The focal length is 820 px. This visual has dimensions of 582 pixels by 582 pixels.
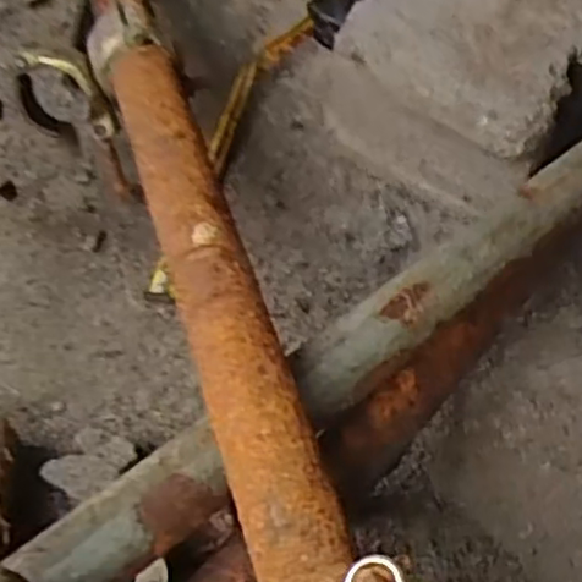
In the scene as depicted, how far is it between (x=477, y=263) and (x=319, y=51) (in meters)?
0.364

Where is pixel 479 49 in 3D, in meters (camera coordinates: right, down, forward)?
(0.147, -0.186, 0.637)

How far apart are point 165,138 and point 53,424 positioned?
0.223 m

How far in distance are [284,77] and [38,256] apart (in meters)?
0.284

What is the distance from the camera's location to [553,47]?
63.6cm

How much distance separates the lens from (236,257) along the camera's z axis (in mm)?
478

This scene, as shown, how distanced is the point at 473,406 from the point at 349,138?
26.7cm

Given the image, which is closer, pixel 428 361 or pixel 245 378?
pixel 245 378

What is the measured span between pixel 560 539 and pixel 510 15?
0.404m

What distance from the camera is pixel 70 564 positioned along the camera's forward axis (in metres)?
0.409

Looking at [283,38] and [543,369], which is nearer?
[543,369]

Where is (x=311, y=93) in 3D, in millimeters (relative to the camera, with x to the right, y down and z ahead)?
(20, -184, 787)

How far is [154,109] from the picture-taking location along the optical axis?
1.879 feet

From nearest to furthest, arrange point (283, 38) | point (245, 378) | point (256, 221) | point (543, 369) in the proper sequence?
point (245, 378), point (543, 369), point (256, 221), point (283, 38)

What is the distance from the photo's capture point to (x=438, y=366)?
0.533 metres

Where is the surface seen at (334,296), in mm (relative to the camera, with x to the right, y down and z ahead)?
(35, 5, 654)

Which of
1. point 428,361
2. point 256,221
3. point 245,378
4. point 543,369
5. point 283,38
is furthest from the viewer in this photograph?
point 283,38

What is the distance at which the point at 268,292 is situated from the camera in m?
0.659

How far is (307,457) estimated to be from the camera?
0.385 m

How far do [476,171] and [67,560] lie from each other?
0.441 m

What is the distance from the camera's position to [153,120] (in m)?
0.563

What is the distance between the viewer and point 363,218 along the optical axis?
699mm
